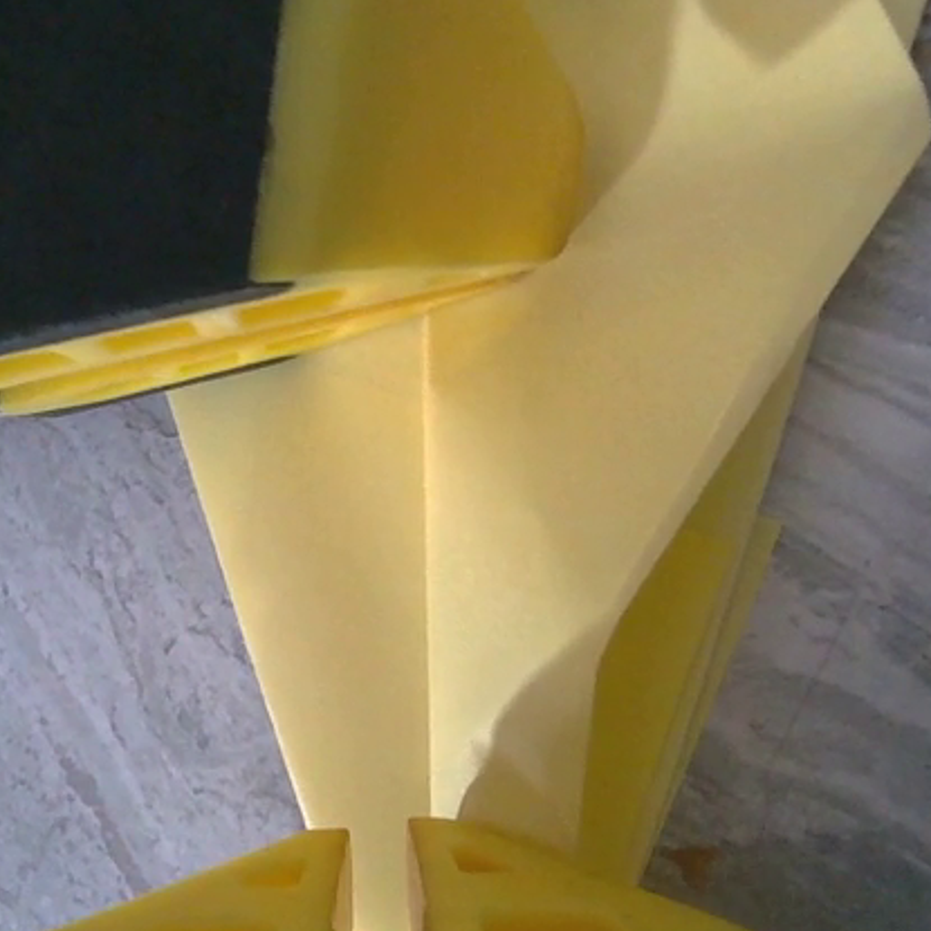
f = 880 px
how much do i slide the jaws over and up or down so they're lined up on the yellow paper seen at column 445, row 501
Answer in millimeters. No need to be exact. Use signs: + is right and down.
[7, -34]
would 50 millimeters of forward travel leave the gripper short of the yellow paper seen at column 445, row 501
no
